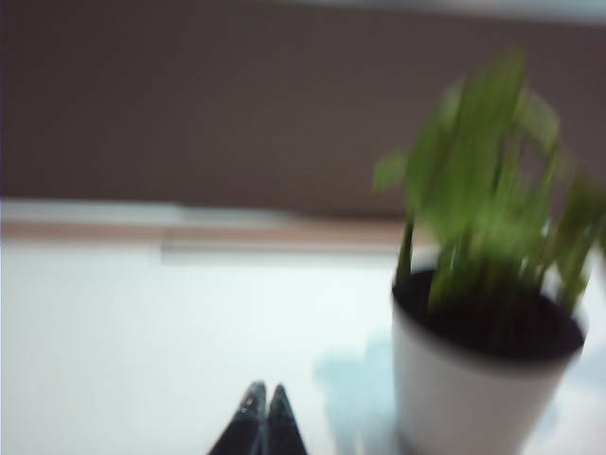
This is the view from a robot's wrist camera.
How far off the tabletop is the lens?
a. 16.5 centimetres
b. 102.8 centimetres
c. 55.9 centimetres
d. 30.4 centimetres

d. 30.4 centimetres

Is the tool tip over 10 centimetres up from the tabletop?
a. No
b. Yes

b. Yes

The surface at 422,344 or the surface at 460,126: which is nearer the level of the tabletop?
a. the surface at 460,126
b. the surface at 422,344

b. the surface at 422,344

